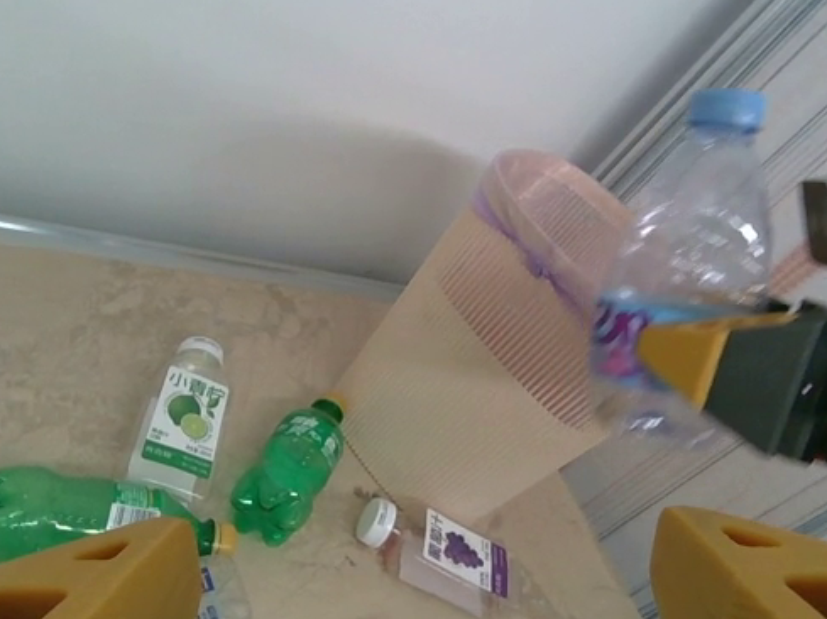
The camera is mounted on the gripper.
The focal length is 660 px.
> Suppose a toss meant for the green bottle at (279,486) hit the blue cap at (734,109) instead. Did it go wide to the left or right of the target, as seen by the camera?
right
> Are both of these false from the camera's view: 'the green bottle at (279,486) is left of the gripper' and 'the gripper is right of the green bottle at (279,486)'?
no
